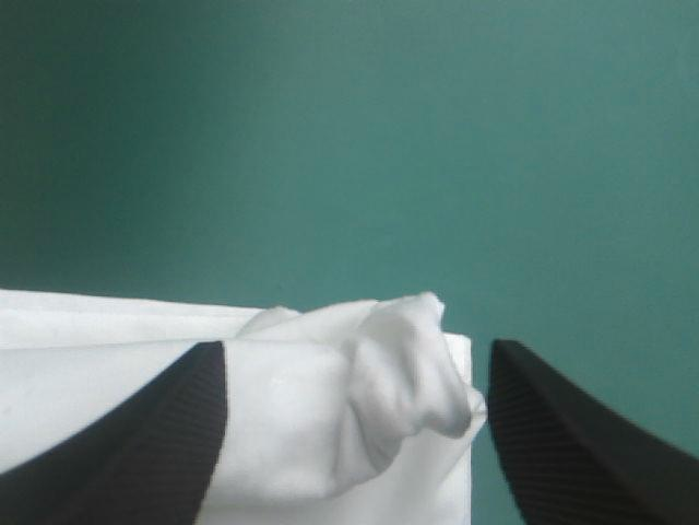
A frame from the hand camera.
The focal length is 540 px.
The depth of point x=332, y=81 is 9.5 in.
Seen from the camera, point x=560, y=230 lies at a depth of 9.3 in.
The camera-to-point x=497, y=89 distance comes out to 10.1 in.
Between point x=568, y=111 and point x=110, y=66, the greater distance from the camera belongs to point x=568, y=111.
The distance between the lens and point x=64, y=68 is 8.7 in.
